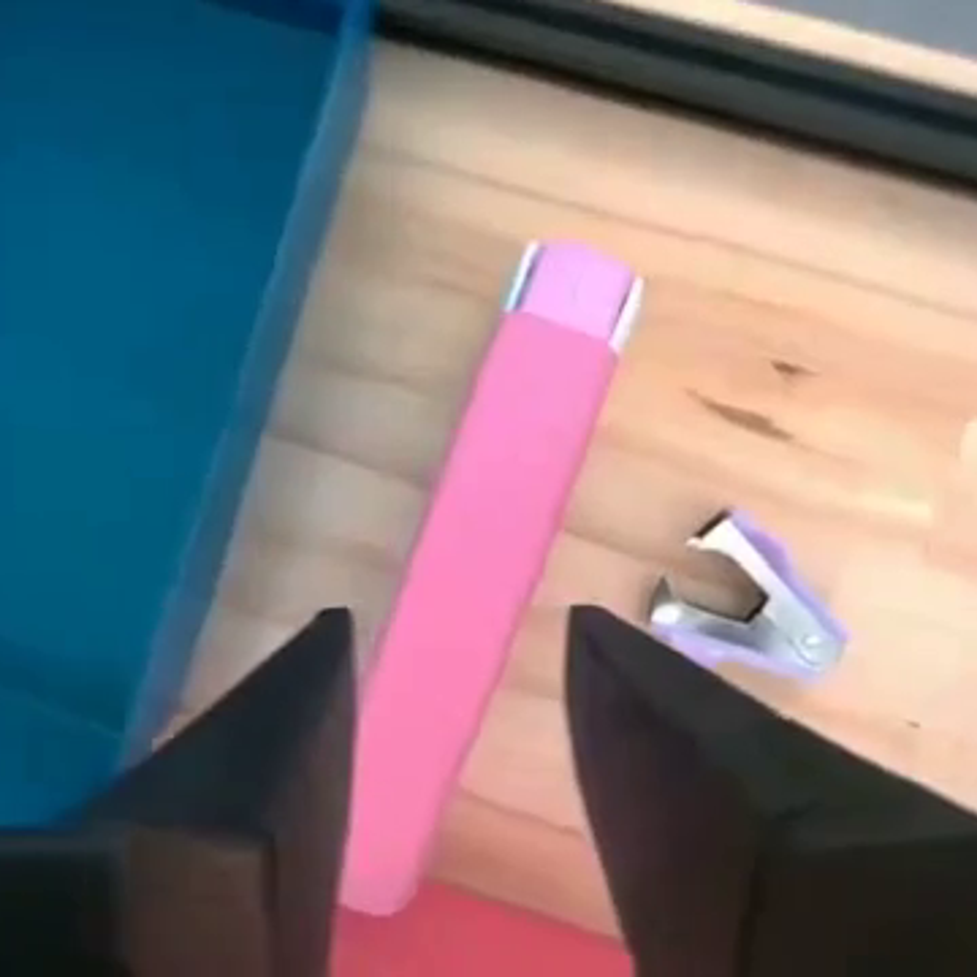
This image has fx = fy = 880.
Operator: To push the purple staple remover out of the shot without it ever being centred, should the camera turn left or right?
Robot: left
Operator: Suppose something hits the pink stapler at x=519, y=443 on the side opposite the purple staple remover. Does the pink stapler move left or right in the image?
Robot: right
Operator: Were the photo printed and hung upside down on a wall, which of the purple staple remover or the pink stapler would be seen nearer the ceiling?
Robot: the purple staple remover
